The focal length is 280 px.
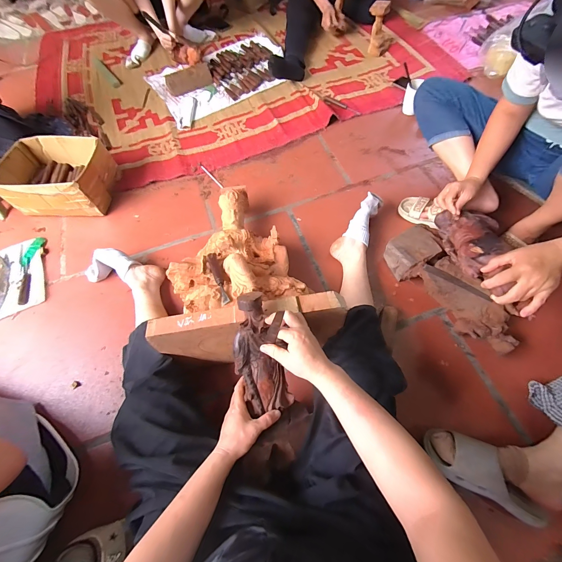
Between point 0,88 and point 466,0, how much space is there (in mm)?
2508

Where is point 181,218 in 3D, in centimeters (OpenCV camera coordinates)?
(-36.3, -22.8, 103.6)

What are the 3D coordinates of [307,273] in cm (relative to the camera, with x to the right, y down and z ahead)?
(7.9, -2.2, 85.4)

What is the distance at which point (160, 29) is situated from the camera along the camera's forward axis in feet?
4.53

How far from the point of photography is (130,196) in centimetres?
106.2

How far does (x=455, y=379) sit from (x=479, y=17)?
1918 millimetres

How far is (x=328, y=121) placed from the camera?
3.873 ft

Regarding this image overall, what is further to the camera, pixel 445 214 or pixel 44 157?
pixel 44 157

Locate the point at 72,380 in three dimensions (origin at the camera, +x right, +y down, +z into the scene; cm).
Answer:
(-55.8, 26.5, 76.3)

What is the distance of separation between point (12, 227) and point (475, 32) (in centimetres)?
226.6

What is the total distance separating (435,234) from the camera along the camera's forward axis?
82.5 centimetres

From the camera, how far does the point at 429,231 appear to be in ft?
2.63

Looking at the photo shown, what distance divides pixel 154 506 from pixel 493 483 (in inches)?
24.20

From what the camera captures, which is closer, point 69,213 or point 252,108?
point 69,213

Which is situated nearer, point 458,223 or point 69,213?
point 458,223

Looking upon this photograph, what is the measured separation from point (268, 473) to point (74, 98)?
1881 millimetres

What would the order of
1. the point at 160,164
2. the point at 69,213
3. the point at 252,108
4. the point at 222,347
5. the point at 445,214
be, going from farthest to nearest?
the point at 252,108 → the point at 160,164 → the point at 69,213 → the point at 445,214 → the point at 222,347

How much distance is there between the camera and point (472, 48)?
4.369 ft

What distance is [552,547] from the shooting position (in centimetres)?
54.4

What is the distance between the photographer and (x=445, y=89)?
84.2cm

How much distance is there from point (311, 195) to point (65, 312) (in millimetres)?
891

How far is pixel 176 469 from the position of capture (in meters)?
0.48

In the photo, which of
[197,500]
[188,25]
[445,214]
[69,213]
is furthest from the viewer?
[188,25]
